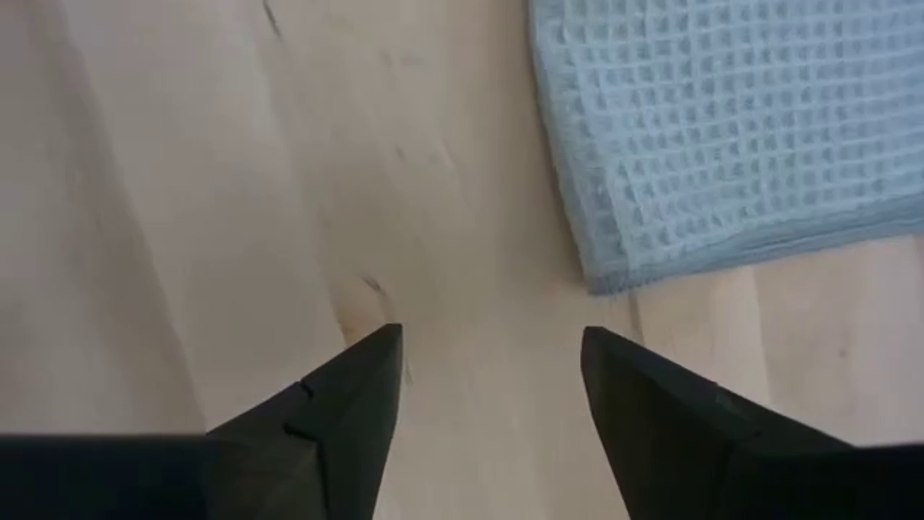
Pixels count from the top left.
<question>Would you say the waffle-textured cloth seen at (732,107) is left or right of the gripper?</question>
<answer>right</answer>
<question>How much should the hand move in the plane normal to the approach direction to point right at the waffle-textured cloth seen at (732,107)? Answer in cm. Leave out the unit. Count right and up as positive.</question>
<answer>[7.4, 5.0]</answer>
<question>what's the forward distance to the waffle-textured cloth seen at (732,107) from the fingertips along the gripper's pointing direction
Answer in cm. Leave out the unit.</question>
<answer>5.7</answer>
